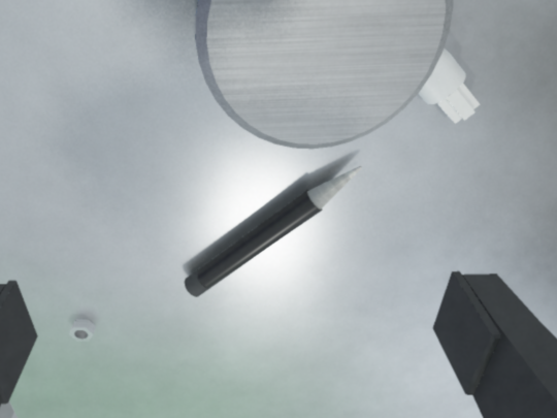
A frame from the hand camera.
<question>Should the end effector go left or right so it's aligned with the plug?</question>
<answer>Looks like right.</answer>
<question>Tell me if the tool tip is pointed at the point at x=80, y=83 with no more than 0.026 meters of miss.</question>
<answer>no</answer>
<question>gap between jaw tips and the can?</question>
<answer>Something like 0.099 meters.</answer>
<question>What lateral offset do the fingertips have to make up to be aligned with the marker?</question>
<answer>That's 0.018 meters to the right.</answer>
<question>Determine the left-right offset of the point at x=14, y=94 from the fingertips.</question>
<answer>0.092 meters to the left.</answer>
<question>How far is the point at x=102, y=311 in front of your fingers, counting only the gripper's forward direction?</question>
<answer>Around 0.131 meters forward.</answer>
